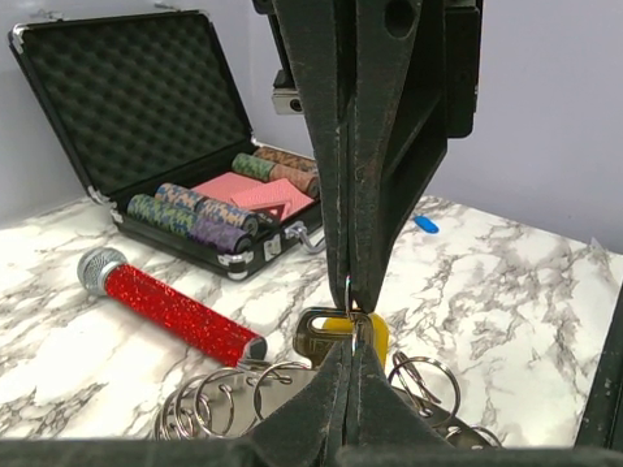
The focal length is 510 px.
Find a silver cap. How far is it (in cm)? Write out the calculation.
Location: (100, 260)
Endpoints: (85, 288), (111, 249)
Apparent size = √((111 - 85)² + (288 - 249)²) = 47 px
Physical size ≈ 4.7 cm
Distance from the camera = focal length · physical size / apparent size = 510 · 4.7 / 47 = 51.0 cm
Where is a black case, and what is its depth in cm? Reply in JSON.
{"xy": [137, 94], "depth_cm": 67.5}
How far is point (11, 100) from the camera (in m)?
0.610
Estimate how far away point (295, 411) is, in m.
0.094
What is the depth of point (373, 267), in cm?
15.5
